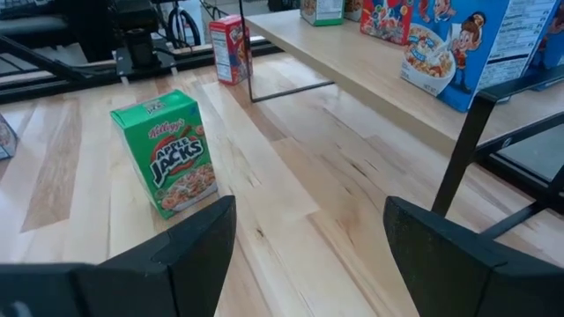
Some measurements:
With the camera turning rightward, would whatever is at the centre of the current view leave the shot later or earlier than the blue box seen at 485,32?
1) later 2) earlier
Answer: 2)
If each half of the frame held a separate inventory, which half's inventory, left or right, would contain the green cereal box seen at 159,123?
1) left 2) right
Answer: 1)
